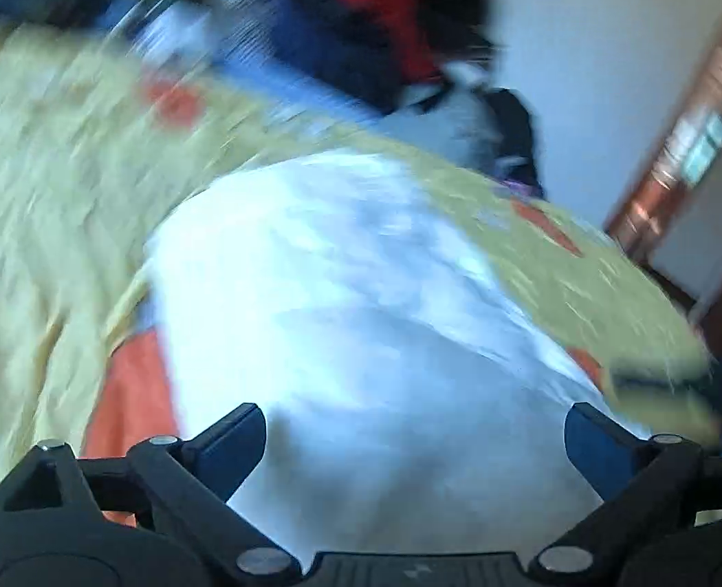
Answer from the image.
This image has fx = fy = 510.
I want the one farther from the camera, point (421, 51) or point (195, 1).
point (195, 1)
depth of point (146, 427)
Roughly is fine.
0.2 metres
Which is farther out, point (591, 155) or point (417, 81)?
point (591, 155)
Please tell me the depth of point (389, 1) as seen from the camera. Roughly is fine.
1.4 metres
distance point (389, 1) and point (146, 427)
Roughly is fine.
1.5 metres
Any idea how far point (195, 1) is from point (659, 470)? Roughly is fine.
2.6 metres
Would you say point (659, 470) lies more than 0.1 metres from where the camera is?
no
